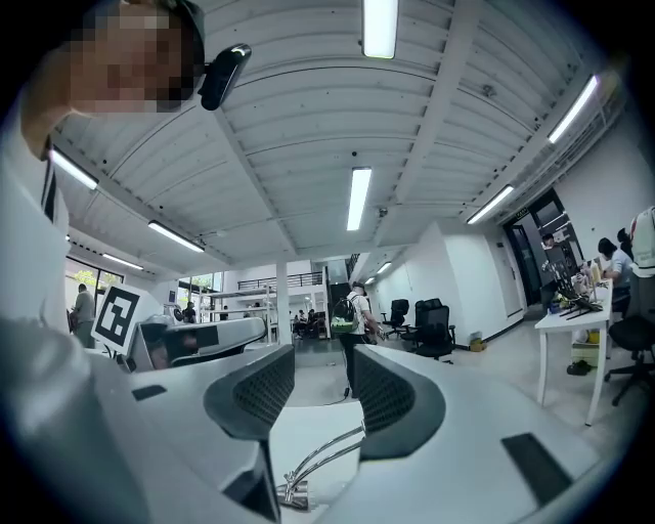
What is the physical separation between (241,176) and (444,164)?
9.225 ft

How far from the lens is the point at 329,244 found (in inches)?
150.49

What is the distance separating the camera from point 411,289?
13.720 feet

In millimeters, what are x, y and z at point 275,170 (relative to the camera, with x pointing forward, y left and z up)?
(1752, 626, 1230)

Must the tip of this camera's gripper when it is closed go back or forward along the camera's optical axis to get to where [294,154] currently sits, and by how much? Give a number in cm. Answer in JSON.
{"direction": "forward", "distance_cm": 146.4}

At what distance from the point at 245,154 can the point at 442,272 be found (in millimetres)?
4084

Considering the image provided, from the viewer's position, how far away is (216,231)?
270.2 cm

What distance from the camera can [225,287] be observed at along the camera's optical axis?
437.5cm

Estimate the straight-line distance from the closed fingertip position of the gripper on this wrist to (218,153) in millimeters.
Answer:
2171

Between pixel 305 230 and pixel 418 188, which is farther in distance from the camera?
pixel 305 230

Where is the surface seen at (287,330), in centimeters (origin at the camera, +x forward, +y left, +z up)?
(338.8, 87.0, -147.7)

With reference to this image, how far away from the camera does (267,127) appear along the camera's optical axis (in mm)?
1212

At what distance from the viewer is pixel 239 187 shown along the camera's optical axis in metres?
1.882

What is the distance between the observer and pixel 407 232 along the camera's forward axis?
11.673ft

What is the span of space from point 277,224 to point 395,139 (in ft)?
7.149

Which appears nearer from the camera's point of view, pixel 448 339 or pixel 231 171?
pixel 231 171

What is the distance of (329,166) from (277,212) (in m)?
1.196

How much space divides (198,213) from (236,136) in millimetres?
1610

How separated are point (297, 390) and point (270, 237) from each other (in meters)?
3.015

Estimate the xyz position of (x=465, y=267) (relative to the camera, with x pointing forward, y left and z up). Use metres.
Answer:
(2.618, -2.970, -0.028)

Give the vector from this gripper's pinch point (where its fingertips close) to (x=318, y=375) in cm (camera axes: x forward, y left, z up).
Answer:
(274.7, 11.6, -222.3)

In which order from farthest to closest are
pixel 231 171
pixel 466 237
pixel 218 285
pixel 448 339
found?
1. pixel 218 285
2. pixel 466 237
3. pixel 448 339
4. pixel 231 171

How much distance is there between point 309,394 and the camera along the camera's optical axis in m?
2.084

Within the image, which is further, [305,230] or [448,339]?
[305,230]

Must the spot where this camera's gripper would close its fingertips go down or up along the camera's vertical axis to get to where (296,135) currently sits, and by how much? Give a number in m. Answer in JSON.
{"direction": "up", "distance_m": 1.456}

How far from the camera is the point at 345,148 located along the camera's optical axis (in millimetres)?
1570

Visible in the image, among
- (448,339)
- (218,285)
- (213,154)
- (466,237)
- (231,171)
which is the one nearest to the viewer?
(213,154)
